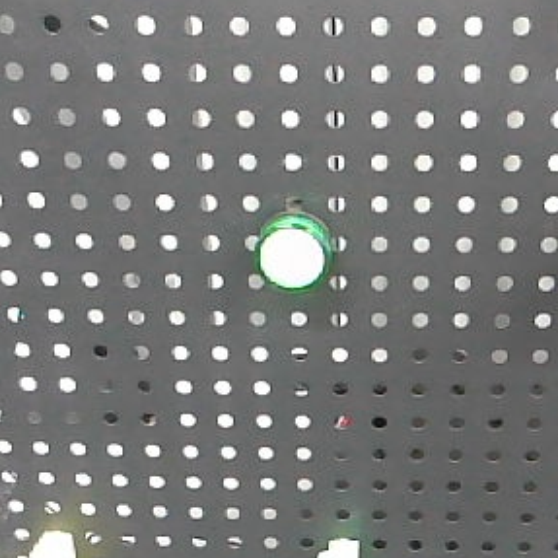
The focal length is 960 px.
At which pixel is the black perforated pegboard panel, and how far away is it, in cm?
(230, 331), 37.5 cm
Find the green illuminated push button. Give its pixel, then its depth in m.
(292, 251), 0.346 m
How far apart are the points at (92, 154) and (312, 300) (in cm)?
9.6
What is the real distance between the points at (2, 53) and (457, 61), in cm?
15.7
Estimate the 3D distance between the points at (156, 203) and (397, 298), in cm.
9.7
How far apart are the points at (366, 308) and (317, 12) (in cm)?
11.0
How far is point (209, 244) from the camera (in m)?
0.358
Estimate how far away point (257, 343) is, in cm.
37.7
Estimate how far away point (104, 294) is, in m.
0.368
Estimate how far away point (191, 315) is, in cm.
37.1
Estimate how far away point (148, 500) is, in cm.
41.2
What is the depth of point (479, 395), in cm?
38.4
